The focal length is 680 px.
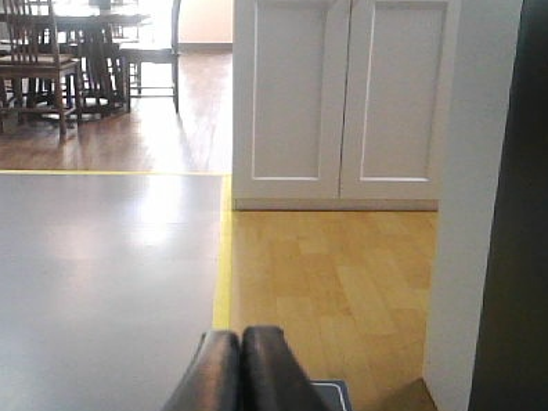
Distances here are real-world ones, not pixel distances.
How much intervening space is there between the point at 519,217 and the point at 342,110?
5.939 ft

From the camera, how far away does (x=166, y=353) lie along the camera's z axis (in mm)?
1864

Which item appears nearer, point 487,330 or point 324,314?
point 487,330

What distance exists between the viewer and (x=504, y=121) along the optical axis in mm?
1225

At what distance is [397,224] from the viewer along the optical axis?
2.832 m

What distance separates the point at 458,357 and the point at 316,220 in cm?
140.5

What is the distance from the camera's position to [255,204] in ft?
9.709

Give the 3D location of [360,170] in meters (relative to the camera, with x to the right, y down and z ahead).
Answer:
(0.367, -0.147, 2.925)

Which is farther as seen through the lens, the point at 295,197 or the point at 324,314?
the point at 295,197

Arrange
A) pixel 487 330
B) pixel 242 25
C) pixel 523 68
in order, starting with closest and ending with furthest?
pixel 523 68 → pixel 487 330 → pixel 242 25

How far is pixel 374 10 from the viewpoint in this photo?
2708 millimetres

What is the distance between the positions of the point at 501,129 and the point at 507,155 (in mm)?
121

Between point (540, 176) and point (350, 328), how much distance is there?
1.101 meters

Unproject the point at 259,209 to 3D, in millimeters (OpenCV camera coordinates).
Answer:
(-64, 18, 2970)

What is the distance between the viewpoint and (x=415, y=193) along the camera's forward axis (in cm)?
296.1

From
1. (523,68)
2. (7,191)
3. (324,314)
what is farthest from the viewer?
(7,191)

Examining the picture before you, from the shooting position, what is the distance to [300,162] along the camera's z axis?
290.8 cm

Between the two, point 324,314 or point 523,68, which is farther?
point 324,314

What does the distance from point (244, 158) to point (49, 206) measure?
89.6 centimetres

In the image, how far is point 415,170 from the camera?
2.937m

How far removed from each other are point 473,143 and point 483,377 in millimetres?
460

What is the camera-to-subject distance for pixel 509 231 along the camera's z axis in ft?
3.669

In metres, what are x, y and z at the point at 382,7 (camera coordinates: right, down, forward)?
(0.425, -0.777, 2.706)
